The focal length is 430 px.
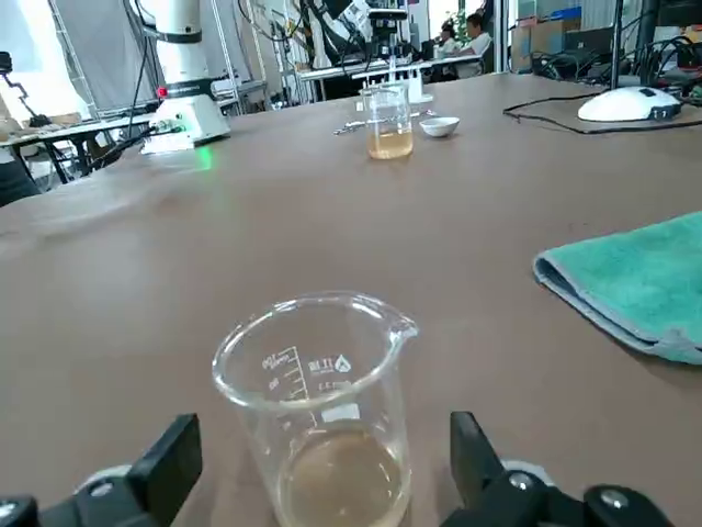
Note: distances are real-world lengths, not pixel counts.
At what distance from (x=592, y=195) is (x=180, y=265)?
39.3cm

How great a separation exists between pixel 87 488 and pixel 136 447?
0.352 feet

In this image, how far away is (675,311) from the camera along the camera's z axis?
0.21 m

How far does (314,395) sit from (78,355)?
19.6 cm

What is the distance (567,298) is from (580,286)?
1.0 centimetres

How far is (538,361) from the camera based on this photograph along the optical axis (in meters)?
0.21

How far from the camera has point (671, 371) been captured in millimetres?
194

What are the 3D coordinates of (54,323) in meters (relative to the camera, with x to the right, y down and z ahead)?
(-0.229, 0.045, 0.324)

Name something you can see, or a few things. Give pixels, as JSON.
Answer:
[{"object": "spouted beaker", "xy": [319, 396]}]

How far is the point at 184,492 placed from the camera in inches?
5.51

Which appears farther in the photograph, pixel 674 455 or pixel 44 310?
pixel 44 310

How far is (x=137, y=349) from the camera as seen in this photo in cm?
27.6

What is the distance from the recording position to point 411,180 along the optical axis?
20.79 inches

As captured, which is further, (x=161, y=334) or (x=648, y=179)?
(x=648, y=179)

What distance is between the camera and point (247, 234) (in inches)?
17.33

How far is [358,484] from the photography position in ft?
0.54

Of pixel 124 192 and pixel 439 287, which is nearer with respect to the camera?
pixel 439 287

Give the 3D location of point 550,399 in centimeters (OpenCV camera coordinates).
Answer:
(8.9, 6.0, 19.0)
